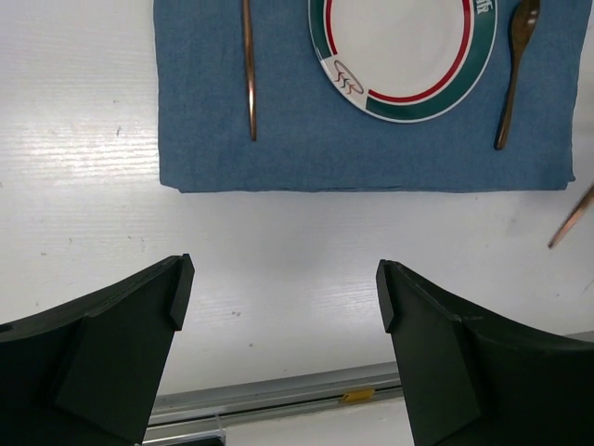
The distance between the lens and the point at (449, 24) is thirty-eight centimetres.
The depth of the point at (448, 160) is forty centimetres.
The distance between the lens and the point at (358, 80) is thirty-six centimetres.
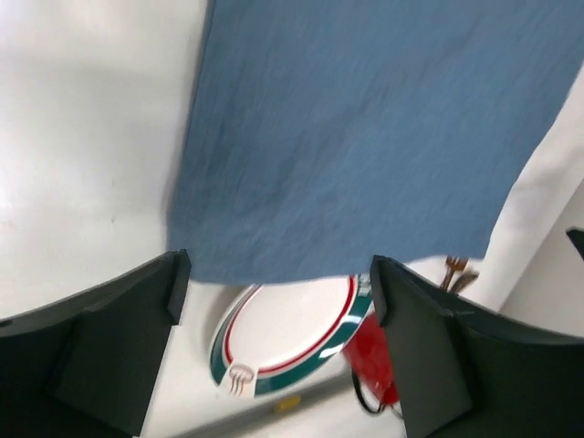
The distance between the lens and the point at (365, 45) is twenty-seven centimetres.
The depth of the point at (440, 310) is nine centimetres.
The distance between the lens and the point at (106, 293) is ten centimetres.
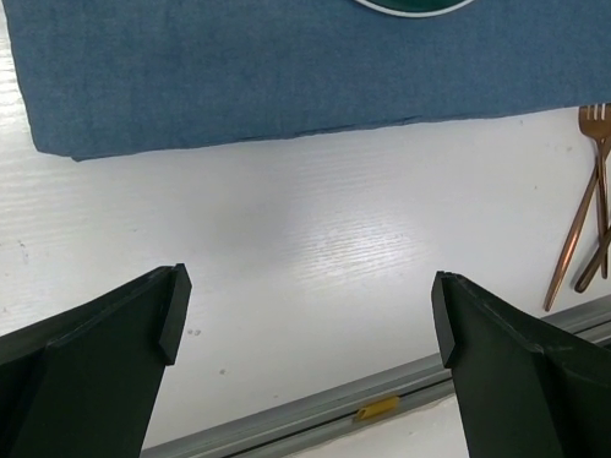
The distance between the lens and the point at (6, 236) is twenty-eight centimetres.
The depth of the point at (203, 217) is thirty-two centimetres.
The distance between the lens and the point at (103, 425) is ten centimetres.
